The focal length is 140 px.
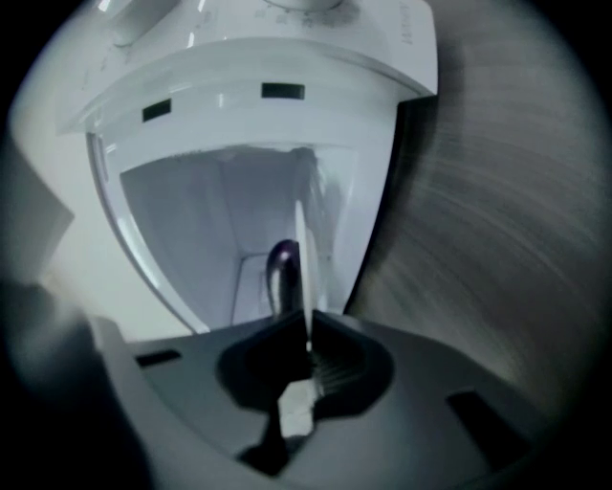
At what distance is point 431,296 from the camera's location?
0.080 metres

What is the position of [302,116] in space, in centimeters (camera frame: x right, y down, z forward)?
(-0.3, -7.2, 6.7)

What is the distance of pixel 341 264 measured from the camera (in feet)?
0.485

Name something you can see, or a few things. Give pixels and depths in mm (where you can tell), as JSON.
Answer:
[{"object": "eggplant", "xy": [281, 274], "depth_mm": 122}, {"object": "plate", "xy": [302, 259]}]

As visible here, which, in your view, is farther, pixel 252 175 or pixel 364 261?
pixel 252 175

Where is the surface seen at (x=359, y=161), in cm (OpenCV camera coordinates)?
(3.5, -5.6, 9.0)

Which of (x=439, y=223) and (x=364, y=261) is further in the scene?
(x=364, y=261)

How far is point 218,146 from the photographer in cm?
6.7

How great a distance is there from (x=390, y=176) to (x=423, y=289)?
0.314ft

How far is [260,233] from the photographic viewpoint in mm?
373

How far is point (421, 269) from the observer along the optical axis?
0.090 metres

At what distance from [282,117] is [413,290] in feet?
0.492

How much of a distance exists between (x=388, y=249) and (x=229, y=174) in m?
0.319

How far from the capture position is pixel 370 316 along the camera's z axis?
157 mm

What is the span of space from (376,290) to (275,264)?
0.363 feet

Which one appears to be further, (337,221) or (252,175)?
(252,175)

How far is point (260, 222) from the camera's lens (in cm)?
35.4

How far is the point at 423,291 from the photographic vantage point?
88mm
